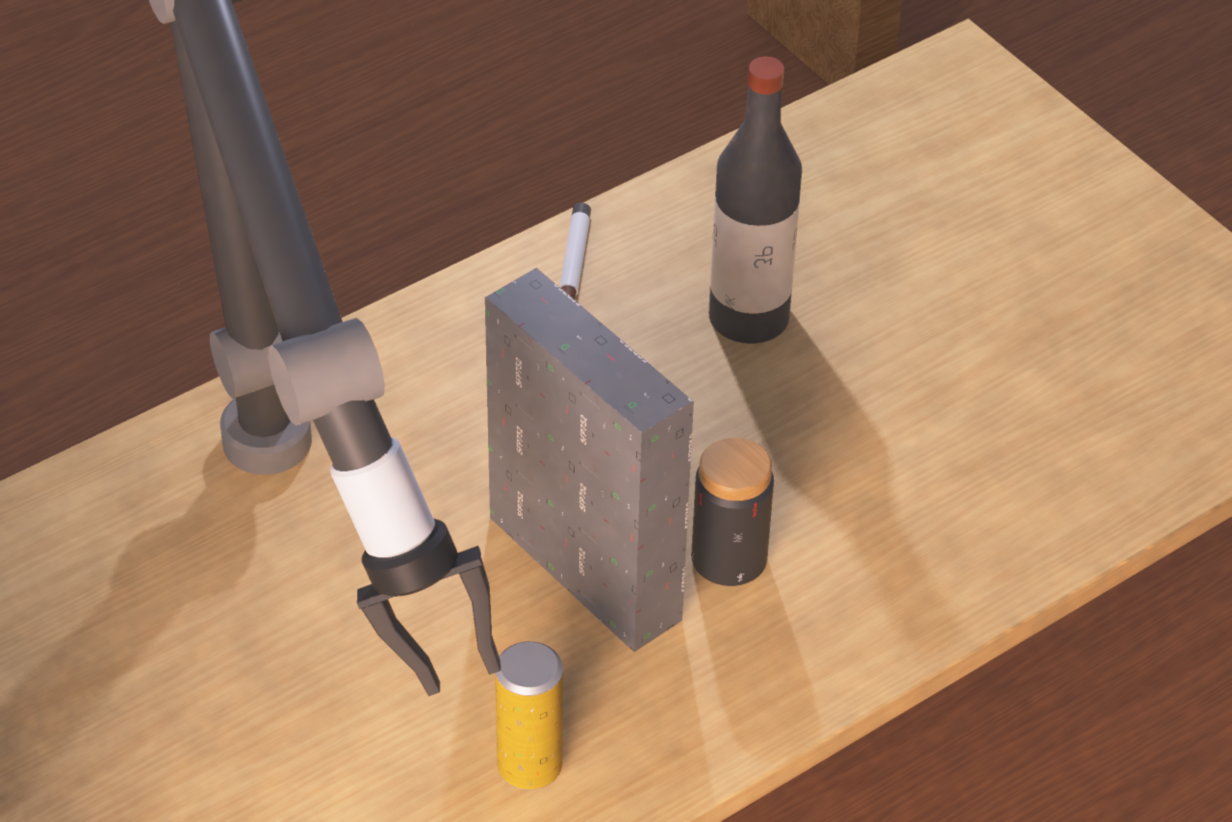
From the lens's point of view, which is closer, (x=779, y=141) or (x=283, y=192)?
(x=283, y=192)

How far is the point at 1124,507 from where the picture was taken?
257.5 centimetres

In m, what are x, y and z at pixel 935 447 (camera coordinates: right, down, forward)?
(0.286, 0.032, 2.620)

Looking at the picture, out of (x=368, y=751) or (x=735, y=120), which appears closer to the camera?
(x=368, y=751)

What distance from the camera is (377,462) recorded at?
2107mm

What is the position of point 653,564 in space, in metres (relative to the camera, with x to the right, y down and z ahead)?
(0.030, 0.126, 2.388)

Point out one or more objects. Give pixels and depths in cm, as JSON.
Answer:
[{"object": "jar", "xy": [732, 512], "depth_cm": 242.8}, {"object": "can", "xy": [529, 715], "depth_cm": 228.0}]

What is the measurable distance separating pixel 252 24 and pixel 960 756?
58.69 inches

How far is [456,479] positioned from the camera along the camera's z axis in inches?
101.74

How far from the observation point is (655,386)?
228.9 cm

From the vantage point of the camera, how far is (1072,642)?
10.712 ft

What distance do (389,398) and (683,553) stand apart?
0.376 metres

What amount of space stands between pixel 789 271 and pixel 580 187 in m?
1.129

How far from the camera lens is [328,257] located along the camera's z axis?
3665mm

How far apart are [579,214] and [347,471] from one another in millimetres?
739

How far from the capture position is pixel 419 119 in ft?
12.612

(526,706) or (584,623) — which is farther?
(584,623)

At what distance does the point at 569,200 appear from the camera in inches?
147.36
